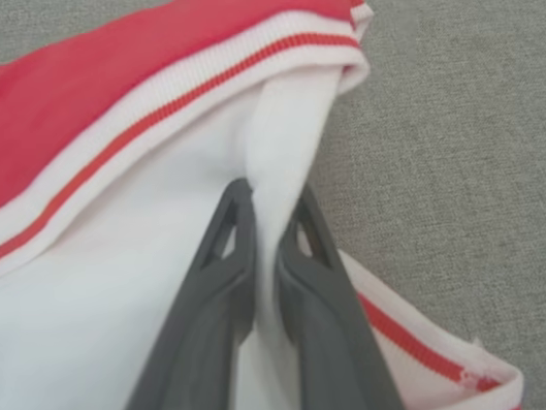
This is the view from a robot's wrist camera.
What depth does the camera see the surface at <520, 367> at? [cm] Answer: 15.3 cm
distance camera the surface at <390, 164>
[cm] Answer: 18.6 cm
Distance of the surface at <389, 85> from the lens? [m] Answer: 0.202 m
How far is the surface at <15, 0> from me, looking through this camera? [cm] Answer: 23.9 cm
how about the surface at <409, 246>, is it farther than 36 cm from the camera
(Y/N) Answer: N
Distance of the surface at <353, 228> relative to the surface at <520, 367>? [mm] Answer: 66 mm
